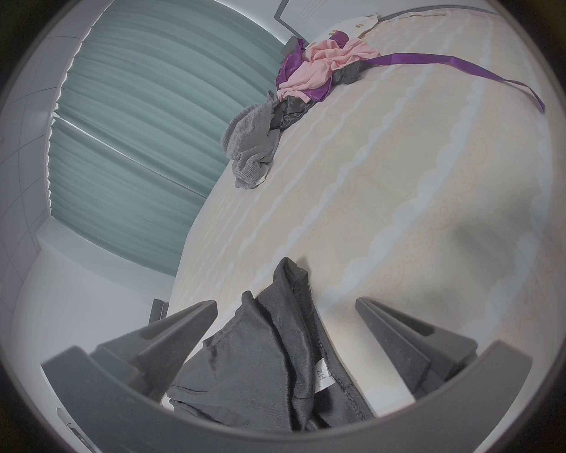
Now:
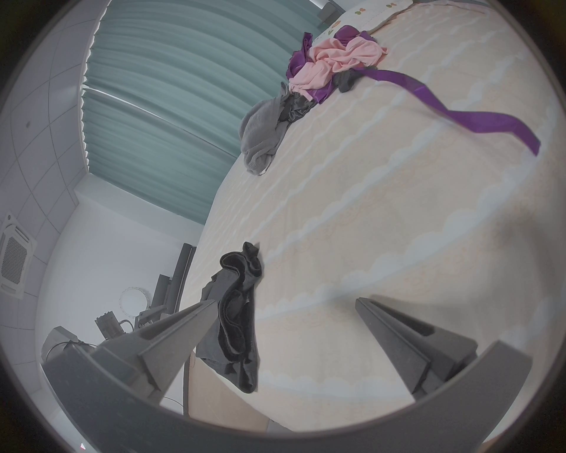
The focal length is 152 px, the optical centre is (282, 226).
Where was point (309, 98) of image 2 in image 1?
[306, 99]
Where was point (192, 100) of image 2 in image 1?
[159, 137]
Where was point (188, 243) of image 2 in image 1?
[159, 299]
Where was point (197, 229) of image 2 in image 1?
[167, 281]
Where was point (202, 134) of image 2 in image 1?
[169, 174]
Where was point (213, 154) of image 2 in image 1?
[181, 196]
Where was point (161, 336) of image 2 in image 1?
on the gripper
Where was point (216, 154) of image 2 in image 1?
[184, 196]
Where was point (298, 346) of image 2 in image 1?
out of view
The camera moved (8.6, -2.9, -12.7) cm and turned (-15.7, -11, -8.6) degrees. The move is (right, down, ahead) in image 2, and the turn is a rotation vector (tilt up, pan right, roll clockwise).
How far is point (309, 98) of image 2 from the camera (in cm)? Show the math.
Match in image 1: (306, 99)
Lens distortion: too large to triangulate
Depth ≈ 31.4 cm
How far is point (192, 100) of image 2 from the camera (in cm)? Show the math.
Match in image 1: (159, 137)
Lens distortion: too large to triangulate
Depth ≈ 110.0 cm
